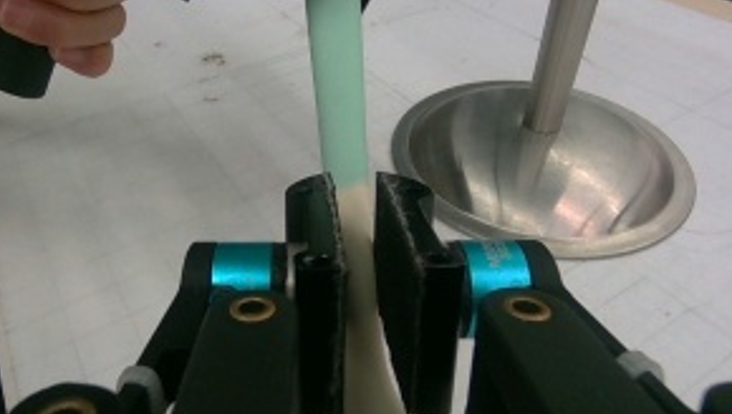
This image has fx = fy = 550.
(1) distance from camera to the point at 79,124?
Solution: It's 316 millimetres away.
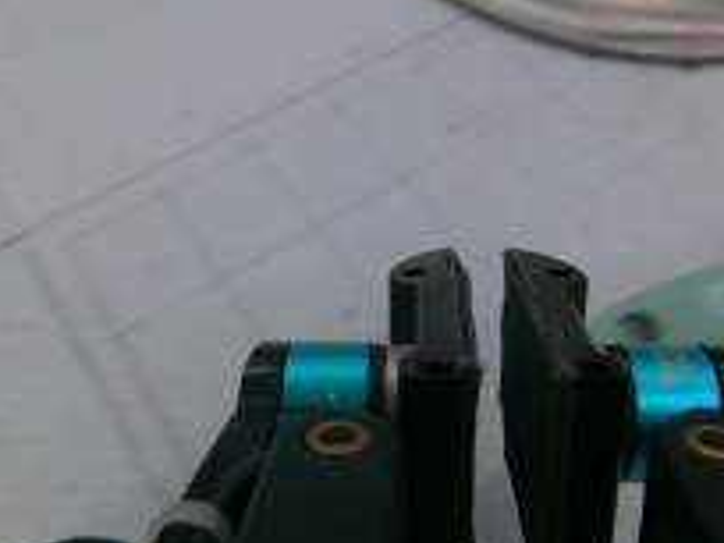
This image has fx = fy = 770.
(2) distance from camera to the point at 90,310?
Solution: It's 139 millimetres away.
